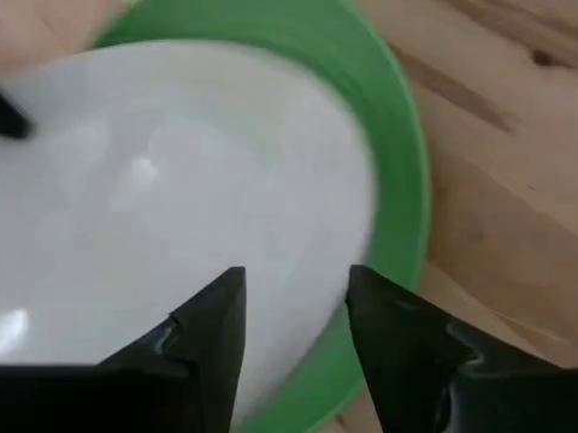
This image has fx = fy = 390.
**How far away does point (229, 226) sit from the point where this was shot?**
19.4 centimeters

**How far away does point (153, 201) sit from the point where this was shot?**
20.9 centimeters

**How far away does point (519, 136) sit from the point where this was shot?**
17.2 centimeters

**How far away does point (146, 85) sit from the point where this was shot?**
21.0 centimeters

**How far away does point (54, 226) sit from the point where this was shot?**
21.5 centimeters

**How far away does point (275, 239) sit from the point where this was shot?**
18.5 centimeters

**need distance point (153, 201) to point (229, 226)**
4.8 centimeters

